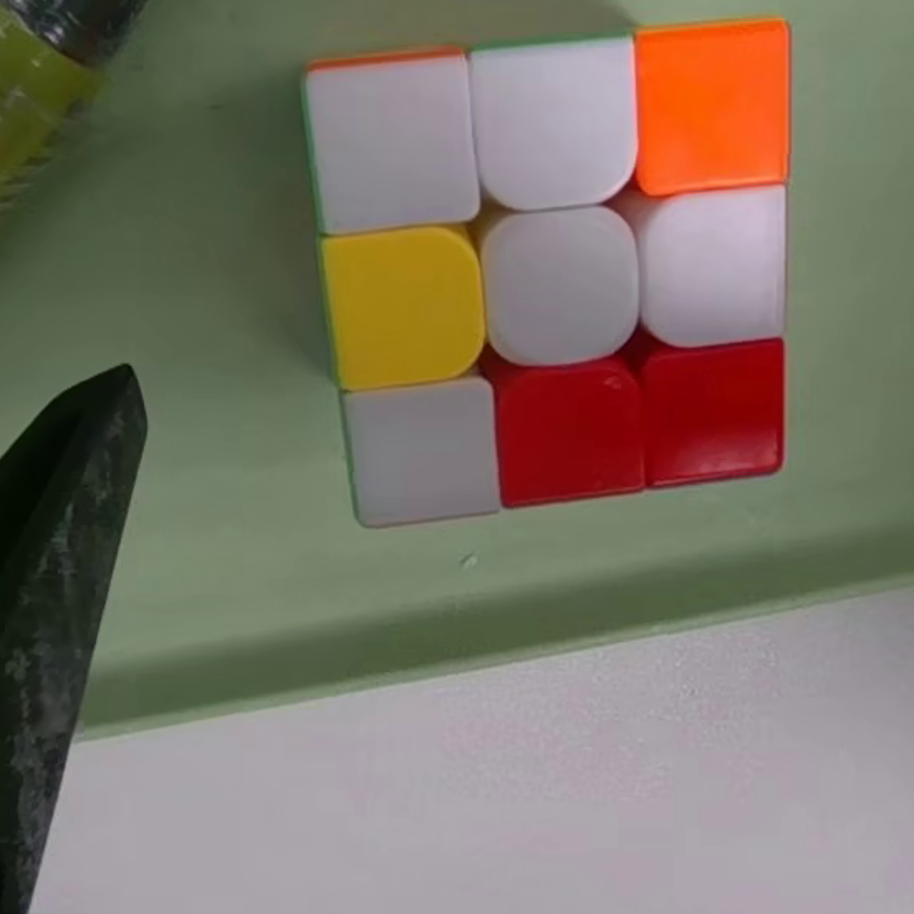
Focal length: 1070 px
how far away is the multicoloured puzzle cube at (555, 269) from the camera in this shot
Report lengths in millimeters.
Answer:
The multicoloured puzzle cube at (555, 269) sits about 123 mm away.
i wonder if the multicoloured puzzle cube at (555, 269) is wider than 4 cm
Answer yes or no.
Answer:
yes
